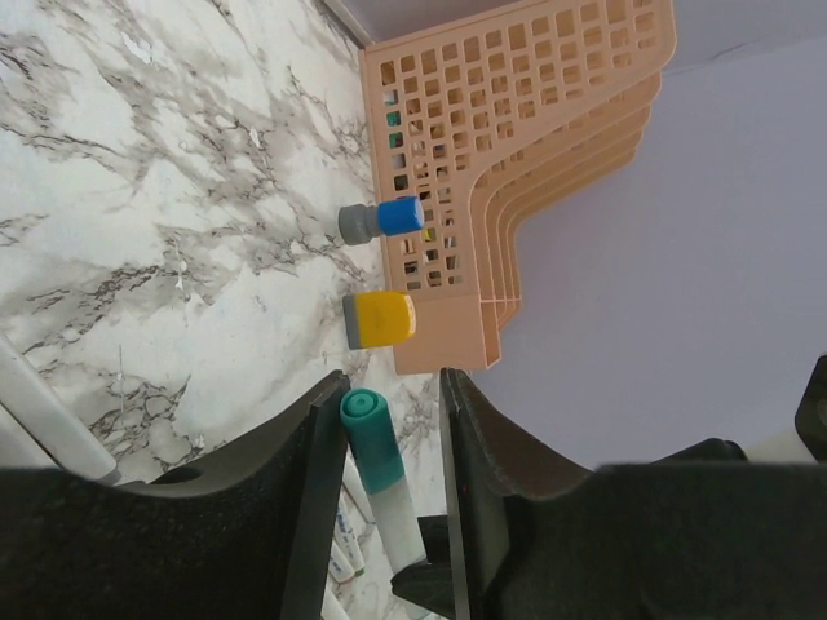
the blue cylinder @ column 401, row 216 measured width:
0.04 m
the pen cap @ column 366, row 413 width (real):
0.01 m
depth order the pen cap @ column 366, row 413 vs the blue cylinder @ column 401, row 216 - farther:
the blue cylinder
